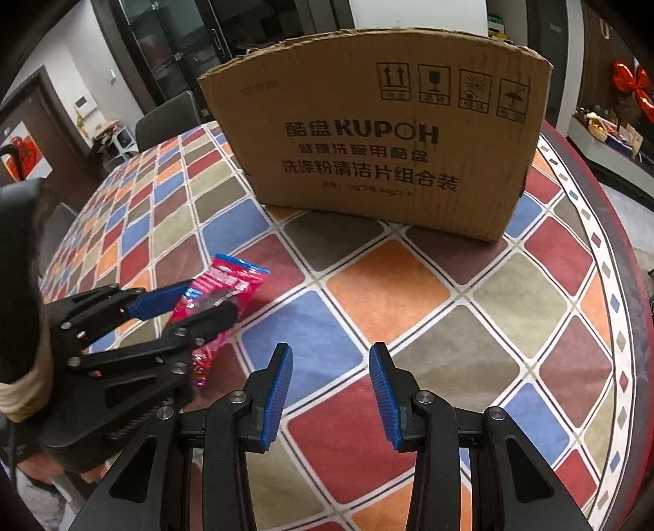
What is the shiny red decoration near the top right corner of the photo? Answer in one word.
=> Bow
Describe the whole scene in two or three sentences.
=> A round table with a colorful diamond pattern holds a cardboard box with printed text and a shiny pink packet. Black gripper jaws with blue tips reach in from the bottom, and another black gripper on the left is at the packet. Dark chairs, a glass-fronted cabinet and a red bow are visible in the background.
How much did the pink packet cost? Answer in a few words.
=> Can't tell from the photo.
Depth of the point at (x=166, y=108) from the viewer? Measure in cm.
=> The distance between the lens and the point at (x=166, y=108) is 56.5 cm.
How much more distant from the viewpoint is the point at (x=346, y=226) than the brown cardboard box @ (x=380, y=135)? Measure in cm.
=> The depth of the point at (x=346, y=226) exceeds that of the brown cardboard box @ (x=380, y=135) by 7.9 cm.
